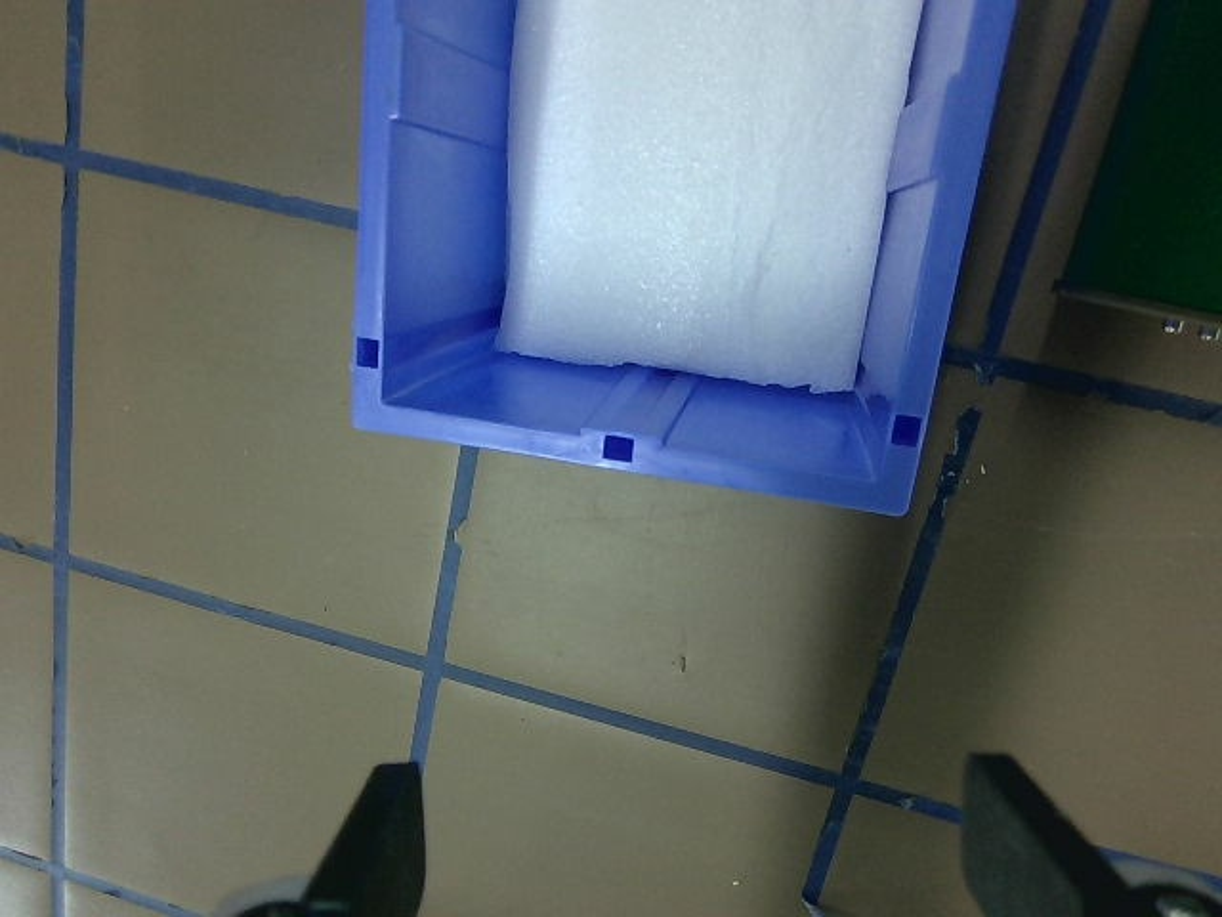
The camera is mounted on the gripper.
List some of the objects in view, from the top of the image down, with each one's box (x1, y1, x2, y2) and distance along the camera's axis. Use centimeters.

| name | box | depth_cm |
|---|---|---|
| blue plastic bin | [353, 0, 1014, 514] | 34.9 |
| white foam sheet | [498, 0, 922, 392] | 38.7 |

